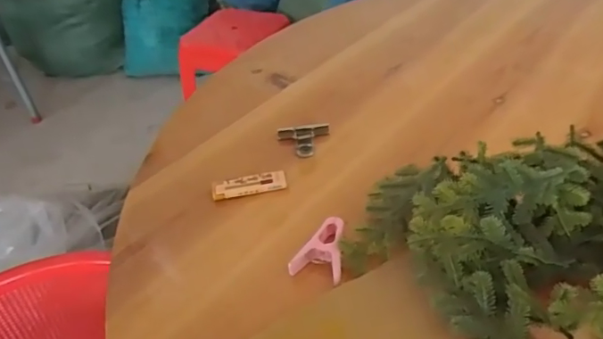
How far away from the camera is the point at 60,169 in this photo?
6.668 ft

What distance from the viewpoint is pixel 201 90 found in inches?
27.24

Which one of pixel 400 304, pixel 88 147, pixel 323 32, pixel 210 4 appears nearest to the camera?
pixel 400 304

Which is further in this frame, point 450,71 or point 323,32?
point 323,32

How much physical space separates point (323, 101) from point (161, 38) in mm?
1881

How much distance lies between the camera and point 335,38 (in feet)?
2.669

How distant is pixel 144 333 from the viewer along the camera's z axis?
1.352 feet

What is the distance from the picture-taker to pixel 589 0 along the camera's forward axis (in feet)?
2.717

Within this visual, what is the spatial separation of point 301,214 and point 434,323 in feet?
0.594

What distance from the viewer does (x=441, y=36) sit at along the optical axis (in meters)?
0.774

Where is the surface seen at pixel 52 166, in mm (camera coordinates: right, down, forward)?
(-1029, -13, 2051)

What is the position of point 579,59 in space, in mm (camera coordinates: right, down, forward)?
(383, -152, 685)

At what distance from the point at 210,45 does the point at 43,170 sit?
0.965 meters

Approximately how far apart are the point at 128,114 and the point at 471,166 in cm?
209.3

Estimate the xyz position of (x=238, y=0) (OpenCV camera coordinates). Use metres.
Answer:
(-0.236, -0.634, 1.865)

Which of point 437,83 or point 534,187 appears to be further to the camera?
point 437,83

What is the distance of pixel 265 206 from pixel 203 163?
0.111 m

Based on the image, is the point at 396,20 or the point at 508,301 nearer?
the point at 508,301

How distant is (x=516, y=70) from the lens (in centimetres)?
67.3

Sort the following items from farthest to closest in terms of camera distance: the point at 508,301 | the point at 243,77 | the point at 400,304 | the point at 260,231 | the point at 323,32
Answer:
the point at 323,32
the point at 243,77
the point at 260,231
the point at 400,304
the point at 508,301

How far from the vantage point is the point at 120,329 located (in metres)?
0.416

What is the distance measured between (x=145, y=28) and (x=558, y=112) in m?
2.090

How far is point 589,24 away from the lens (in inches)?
30.08
